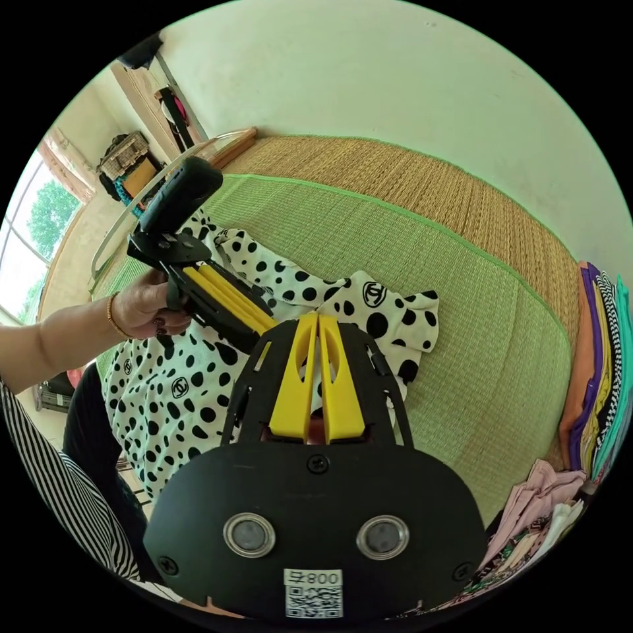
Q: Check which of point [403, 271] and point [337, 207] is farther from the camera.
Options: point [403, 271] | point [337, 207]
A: point [337, 207]
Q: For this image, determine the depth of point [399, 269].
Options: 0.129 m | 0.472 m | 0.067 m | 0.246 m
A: 0.246 m
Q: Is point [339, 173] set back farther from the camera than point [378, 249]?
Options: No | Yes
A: Yes
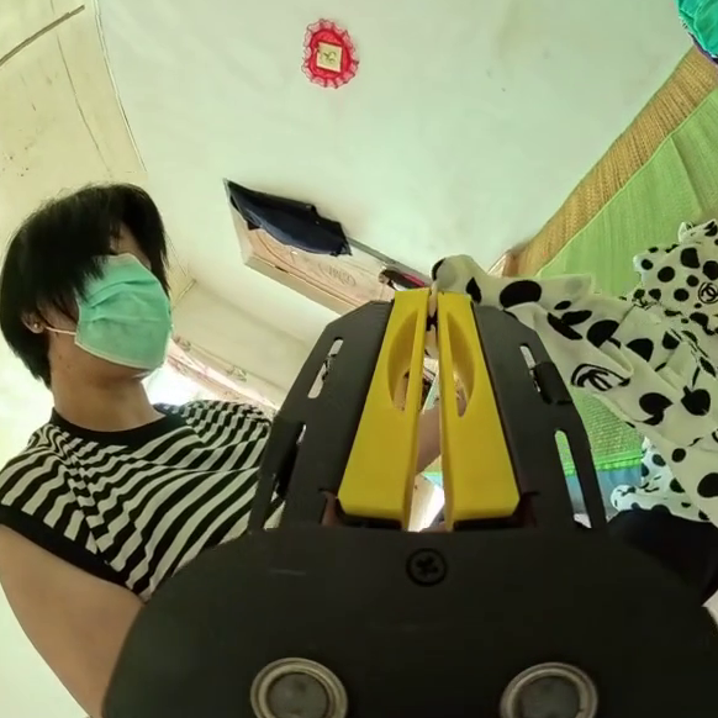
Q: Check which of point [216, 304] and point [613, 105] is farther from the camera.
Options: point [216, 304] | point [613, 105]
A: point [216, 304]
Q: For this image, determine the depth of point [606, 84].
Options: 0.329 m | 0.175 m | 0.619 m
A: 0.619 m
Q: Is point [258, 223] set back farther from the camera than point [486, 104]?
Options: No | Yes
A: Yes
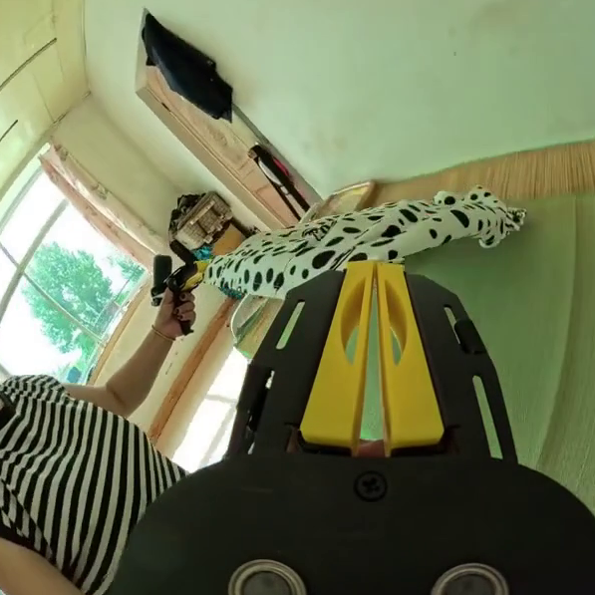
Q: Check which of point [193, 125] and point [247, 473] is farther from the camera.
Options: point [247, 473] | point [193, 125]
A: point [193, 125]
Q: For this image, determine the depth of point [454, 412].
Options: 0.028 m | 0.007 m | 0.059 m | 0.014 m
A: 0.059 m
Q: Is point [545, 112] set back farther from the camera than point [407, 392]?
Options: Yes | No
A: Yes
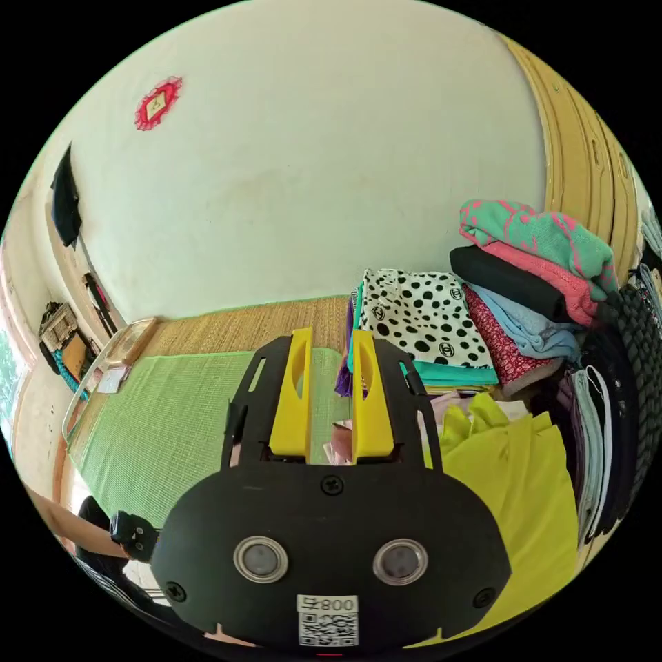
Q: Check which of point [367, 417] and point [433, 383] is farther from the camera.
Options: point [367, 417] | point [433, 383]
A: point [433, 383]
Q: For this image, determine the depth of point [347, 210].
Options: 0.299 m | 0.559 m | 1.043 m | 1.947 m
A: 0.559 m
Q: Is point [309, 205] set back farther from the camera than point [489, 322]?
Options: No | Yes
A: Yes
